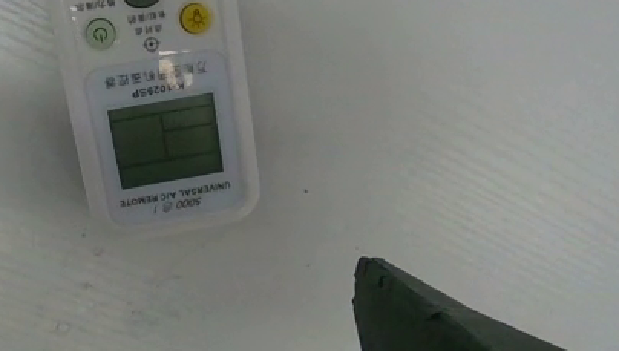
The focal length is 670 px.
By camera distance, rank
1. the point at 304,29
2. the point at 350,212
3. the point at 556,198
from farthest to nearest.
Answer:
the point at 556,198, the point at 350,212, the point at 304,29

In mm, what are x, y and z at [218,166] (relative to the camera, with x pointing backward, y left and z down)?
(-187, 26, -3)

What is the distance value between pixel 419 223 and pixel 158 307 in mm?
91

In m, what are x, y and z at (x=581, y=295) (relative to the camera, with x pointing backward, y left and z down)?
(-0.257, -0.095, 0.043)

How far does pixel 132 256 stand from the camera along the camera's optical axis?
20.6cm

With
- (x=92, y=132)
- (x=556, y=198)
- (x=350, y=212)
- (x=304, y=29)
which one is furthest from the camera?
(x=556, y=198)

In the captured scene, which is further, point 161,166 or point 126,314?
point 126,314

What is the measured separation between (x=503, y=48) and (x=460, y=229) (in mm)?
60

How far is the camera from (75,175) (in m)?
0.194

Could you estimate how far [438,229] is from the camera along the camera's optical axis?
0.234 m

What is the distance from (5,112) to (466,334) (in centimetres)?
14.4

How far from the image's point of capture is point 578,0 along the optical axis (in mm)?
225

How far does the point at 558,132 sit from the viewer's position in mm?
236

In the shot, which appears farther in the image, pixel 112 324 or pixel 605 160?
pixel 605 160

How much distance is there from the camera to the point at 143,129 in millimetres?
178

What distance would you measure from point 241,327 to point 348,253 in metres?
0.044

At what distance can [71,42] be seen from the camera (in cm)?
16.7

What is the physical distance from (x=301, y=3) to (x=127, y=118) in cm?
6.3

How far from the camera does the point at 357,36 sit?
0.208 m

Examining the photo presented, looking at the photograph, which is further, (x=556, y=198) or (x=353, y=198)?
(x=556, y=198)

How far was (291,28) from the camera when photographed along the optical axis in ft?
0.661

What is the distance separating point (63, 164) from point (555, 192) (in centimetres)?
16.3

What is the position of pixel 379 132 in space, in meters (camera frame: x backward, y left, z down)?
(-0.218, -0.021, -0.013)
